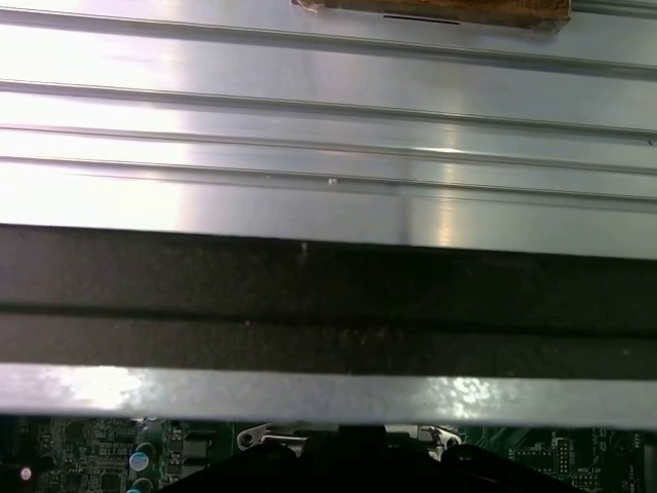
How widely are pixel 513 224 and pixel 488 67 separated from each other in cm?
9.2

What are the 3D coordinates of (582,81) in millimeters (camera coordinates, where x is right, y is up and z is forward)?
(150, 100, 237)

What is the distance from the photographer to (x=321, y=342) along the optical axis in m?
0.042

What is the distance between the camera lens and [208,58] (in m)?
0.221

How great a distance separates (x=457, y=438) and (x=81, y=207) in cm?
22.1

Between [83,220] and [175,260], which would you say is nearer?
[175,260]

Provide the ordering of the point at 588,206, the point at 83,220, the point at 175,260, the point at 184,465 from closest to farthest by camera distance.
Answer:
the point at 175,260 → the point at 184,465 → the point at 83,220 → the point at 588,206

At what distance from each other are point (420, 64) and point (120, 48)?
0.543ft

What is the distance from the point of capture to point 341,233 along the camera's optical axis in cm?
22.2

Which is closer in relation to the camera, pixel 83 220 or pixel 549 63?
pixel 83 220

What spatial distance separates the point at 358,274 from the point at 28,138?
0.243 m

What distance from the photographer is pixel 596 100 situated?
23.7 centimetres

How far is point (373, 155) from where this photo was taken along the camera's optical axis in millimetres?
226

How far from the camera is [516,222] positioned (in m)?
0.231

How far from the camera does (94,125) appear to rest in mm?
215

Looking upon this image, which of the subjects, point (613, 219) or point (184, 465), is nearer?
point (184, 465)

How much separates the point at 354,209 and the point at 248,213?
0.189 feet

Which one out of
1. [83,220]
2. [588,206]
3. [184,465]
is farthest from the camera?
[588,206]

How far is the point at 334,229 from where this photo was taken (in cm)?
22.2

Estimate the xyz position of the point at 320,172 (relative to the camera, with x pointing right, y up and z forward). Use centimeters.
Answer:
(-0.4, 4.4, 22.4)

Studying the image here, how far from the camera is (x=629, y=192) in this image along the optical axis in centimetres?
23.6

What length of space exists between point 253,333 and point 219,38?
0.226 m

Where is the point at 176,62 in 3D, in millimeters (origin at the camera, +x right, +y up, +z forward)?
(-83, 103, 219)
